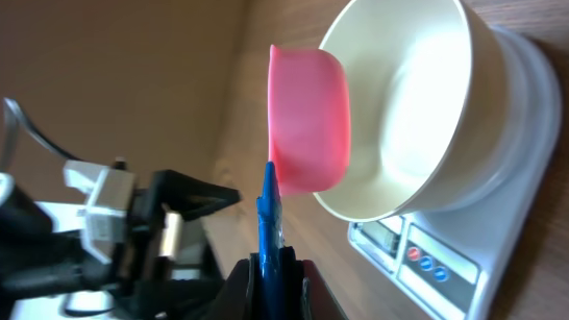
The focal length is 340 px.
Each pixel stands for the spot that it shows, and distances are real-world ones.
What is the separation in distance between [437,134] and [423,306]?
136 mm

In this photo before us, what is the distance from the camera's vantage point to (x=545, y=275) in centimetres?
21.2

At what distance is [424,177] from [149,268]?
0.240 meters

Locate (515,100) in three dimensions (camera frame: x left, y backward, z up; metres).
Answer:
(-0.137, -0.201, 0.035)

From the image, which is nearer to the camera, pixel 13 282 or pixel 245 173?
pixel 13 282

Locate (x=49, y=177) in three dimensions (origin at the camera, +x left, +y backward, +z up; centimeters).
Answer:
(63.7, -89.9, -4.8)

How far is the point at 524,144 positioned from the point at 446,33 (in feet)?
0.305

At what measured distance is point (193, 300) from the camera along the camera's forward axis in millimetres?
264

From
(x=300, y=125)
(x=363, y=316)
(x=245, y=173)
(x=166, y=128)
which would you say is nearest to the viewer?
(x=300, y=125)

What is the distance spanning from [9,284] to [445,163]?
33.7 centimetres

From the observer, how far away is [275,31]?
2.183 ft

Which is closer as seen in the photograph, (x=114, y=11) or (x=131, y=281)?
(x=131, y=281)

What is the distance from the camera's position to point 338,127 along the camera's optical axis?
13.6cm

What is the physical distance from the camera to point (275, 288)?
0.254ft

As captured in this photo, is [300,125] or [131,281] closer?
[300,125]

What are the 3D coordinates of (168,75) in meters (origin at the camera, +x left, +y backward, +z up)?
(0.313, -0.899, 0.228)

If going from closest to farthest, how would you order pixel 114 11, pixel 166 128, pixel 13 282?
pixel 13 282, pixel 114 11, pixel 166 128

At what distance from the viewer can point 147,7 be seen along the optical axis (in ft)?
2.747

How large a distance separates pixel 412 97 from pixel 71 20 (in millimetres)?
867

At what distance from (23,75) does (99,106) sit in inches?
7.24

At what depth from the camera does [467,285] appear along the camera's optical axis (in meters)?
0.234

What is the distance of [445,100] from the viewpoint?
249mm

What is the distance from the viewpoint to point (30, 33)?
791 millimetres
